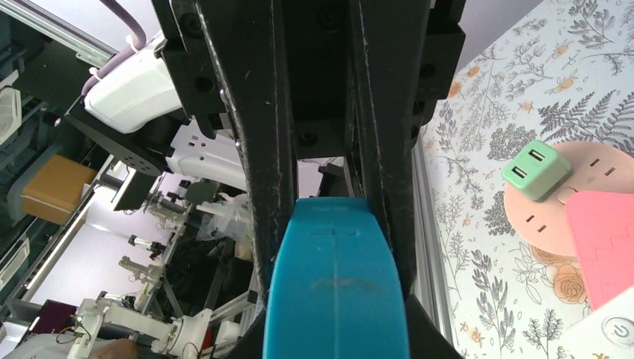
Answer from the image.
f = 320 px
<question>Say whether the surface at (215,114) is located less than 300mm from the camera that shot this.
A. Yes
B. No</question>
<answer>A.</answer>
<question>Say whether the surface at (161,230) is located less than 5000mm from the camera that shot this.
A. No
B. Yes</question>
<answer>B.</answer>
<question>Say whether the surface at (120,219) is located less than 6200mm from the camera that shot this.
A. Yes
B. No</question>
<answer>A.</answer>
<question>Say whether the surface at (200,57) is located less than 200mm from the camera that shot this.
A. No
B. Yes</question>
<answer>B.</answer>
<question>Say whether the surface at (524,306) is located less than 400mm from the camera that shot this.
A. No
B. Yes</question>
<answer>B.</answer>
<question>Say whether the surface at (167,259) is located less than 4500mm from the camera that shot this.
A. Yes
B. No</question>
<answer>A.</answer>
